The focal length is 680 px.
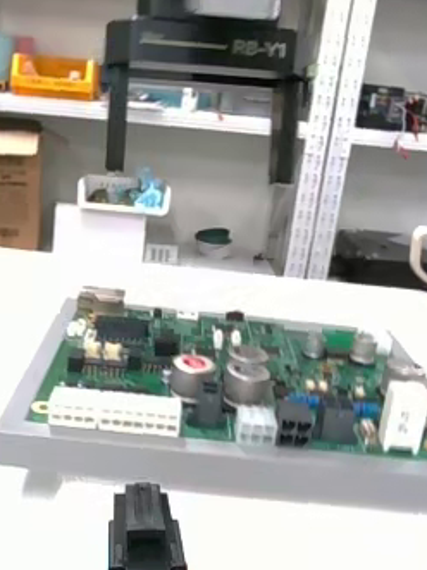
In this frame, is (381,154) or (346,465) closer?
(346,465)

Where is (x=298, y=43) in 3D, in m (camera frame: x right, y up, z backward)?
(0.045, 0.128, -0.366)

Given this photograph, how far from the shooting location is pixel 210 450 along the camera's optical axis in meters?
0.264

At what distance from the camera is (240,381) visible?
294mm

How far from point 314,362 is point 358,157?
2579 mm

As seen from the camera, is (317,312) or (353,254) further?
(353,254)

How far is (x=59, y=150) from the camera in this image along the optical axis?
2.670 m

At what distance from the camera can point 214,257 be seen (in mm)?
2908

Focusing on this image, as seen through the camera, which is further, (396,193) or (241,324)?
(396,193)

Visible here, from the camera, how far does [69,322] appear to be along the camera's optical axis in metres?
0.362

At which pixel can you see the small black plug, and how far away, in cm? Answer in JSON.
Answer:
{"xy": [145, 551], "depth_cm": 11.9}

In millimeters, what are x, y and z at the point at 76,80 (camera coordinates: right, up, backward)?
(-494, 738, -2431)

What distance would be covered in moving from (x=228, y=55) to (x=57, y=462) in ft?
0.724

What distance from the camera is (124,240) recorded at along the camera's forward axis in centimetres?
259.6

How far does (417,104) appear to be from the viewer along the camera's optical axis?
263.6 cm

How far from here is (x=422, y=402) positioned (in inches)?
10.70

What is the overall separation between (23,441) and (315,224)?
2.393 m

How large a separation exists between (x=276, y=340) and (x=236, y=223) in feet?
8.331
